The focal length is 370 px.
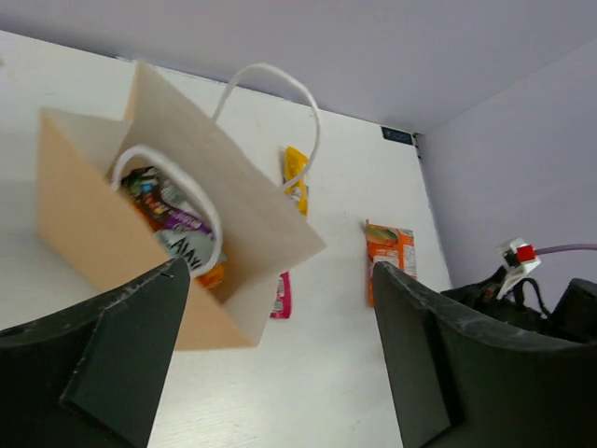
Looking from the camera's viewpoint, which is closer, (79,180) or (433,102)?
(79,180)

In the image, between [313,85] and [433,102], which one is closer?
[313,85]

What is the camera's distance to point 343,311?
647mm

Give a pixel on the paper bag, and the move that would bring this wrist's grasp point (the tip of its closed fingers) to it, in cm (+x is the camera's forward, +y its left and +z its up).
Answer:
[90,229], offset (15.1, 16.1, 1.5)

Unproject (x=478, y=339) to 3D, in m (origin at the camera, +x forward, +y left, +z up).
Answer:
(0.069, -0.036, -0.021)

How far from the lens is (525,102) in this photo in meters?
0.752

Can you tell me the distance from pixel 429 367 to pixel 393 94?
2.481 ft

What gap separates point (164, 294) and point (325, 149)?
25.32 inches

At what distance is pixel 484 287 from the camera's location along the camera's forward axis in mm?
485

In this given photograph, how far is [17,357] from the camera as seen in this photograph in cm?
6.0

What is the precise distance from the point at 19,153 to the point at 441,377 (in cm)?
53.1

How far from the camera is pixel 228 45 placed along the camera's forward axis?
56.7 centimetres

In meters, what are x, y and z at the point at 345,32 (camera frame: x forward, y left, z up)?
(0.573, -0.085, 0.307)

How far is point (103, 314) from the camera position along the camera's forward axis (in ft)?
0.289

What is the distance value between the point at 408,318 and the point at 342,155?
26.75 inches

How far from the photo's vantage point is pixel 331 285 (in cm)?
64.9

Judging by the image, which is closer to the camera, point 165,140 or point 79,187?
point 79,187

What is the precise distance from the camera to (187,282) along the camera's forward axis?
15.6 cm
